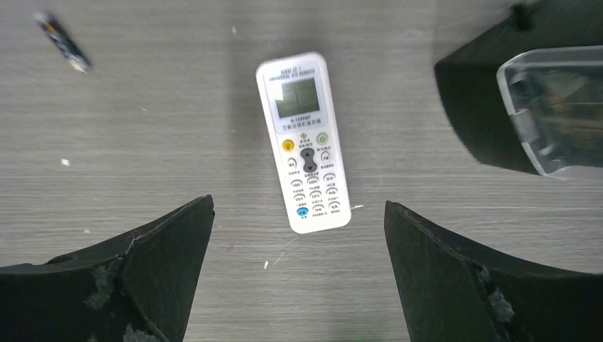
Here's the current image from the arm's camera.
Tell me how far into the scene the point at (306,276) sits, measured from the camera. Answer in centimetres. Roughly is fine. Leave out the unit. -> 28
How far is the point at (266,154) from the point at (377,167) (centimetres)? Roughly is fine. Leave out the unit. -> 9
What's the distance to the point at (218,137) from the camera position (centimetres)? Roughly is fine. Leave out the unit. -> 25
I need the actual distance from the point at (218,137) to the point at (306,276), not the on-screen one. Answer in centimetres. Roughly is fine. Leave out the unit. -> 15
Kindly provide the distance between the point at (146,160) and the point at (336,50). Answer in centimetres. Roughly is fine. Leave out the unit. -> 18
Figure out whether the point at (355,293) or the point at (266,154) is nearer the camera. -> point at (266,154)
